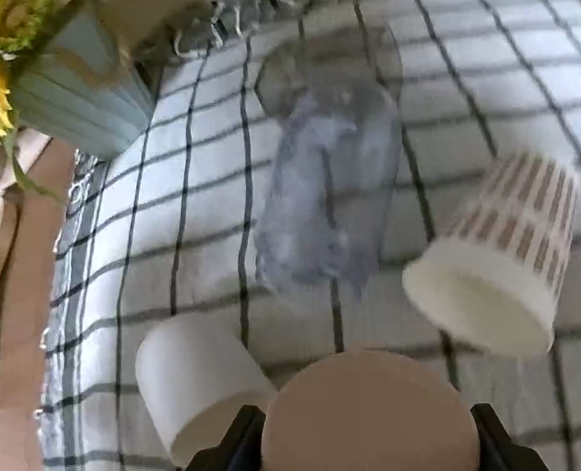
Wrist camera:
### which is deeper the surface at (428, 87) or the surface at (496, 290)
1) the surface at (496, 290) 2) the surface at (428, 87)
2) the surface at (428, 87)

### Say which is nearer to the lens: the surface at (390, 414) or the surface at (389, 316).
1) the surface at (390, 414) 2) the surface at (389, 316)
1) the surface at (390, 414)

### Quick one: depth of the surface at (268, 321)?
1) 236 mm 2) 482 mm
1) 236 mm

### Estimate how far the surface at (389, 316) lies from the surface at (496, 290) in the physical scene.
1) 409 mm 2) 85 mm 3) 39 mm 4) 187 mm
2) 85 mm

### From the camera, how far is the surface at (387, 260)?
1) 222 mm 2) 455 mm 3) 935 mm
1) 222 mm

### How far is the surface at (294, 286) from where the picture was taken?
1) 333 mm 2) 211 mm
2) 211 mm

